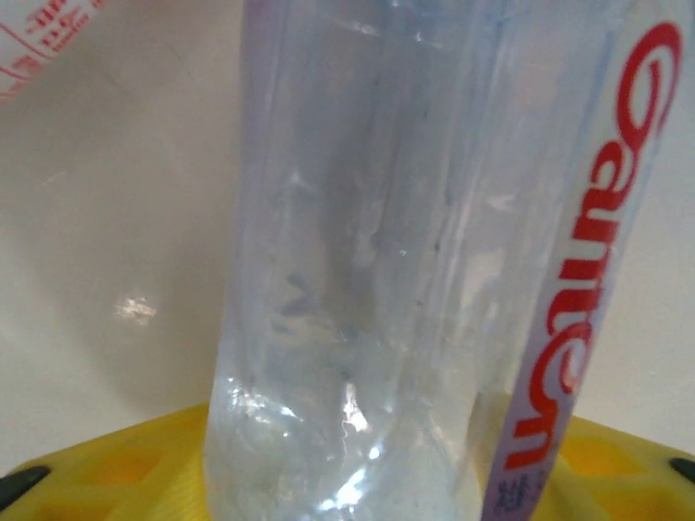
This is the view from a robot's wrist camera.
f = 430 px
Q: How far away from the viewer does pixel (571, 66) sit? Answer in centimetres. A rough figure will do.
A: Around 9 centimetres.
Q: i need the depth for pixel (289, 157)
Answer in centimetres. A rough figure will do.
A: Around 9 centimetres.
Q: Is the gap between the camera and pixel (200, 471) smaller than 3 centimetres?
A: No.
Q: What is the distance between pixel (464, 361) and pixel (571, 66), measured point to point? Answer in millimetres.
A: Around 70 millimetres.
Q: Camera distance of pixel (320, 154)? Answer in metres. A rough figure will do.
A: Around 0.09 metres.
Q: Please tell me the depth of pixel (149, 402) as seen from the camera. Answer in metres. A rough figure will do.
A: Around 0.10 metres.
